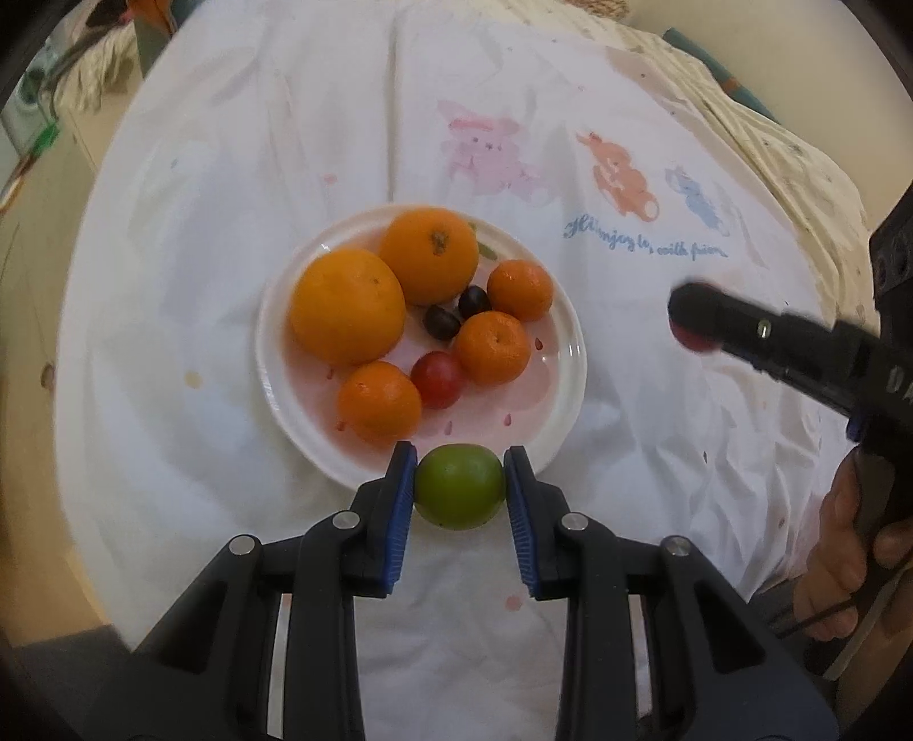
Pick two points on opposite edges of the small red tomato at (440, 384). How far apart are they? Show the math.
Actual size: about 3.1 cm
Opposite edges: (426, 354), (450, 406)
Size in pixels = sqrt((450 - 426)^2 + (406 - 354)^2) = 57 px
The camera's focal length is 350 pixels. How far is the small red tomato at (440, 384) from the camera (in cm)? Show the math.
Depth = focal length * actual size / size in pixels = 350 * 3.1 / 57 = 19.0 cm
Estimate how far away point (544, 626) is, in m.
0.16
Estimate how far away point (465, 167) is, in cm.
27.2
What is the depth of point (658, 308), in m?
0.28
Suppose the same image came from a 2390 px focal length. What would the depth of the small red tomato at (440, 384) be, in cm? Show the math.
Depth = focal length * actual size / size in pixels = 2390 * 3.1 / 57 = 130.0 cm
